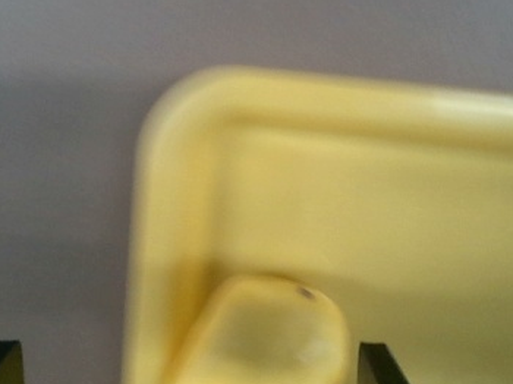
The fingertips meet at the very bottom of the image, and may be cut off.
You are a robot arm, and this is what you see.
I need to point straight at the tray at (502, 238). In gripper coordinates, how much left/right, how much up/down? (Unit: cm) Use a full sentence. To center the tray at (502, 238) on the tool axis, the gripper moves 12.4 centimetres to the right and 2.5 centimetres up.
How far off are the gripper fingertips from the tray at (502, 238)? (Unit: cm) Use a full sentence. The straight-line distance between the gripper tips and the tray is 14.6 centimetres.
